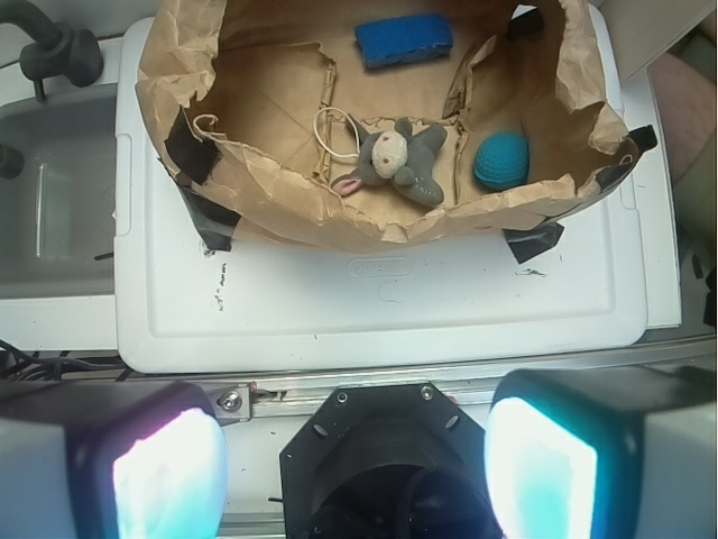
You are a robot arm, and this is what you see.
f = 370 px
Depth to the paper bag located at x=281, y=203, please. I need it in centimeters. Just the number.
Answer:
15.9
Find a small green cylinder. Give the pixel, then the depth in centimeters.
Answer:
small green cylinder not visible
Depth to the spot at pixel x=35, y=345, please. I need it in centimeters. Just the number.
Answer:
30.3
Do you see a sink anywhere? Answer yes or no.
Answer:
yes
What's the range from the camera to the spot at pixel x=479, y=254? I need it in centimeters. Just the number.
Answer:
27.9
